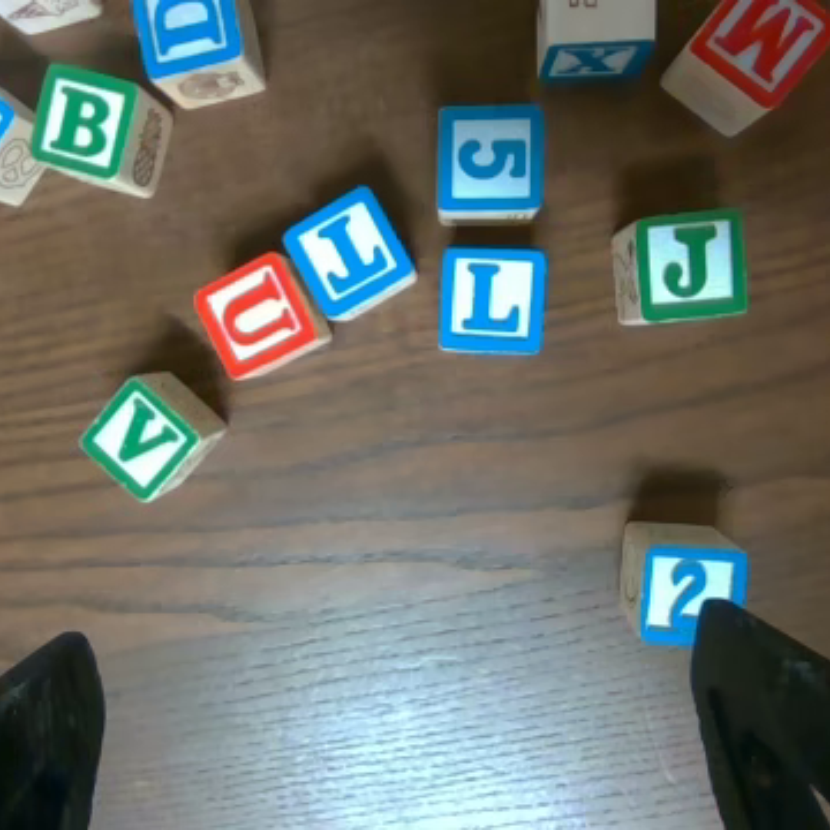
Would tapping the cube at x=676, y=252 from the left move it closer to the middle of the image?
no
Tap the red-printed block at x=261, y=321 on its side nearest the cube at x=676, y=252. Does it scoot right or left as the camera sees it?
left
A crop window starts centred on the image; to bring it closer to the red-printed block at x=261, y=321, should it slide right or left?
left
